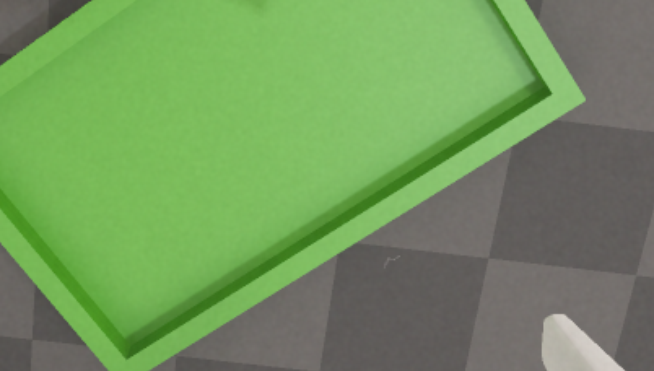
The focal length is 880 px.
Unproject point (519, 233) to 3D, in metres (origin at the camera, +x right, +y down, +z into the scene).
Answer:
(0.060, 0.015, 0.283)

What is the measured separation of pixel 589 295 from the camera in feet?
0.96

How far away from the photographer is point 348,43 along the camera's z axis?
0.26m

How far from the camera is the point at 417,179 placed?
0.861ft

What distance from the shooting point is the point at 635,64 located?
0.27 meters

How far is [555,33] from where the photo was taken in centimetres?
26.0

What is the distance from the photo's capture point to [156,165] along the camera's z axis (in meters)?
0.27

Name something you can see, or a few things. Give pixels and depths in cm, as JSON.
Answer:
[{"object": "tray", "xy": [254, 95], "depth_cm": 25.9}]

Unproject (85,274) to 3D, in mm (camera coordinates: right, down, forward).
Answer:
(-77, 28, 278)

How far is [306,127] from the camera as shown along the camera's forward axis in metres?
0.26

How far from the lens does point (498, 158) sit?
0.27 metres
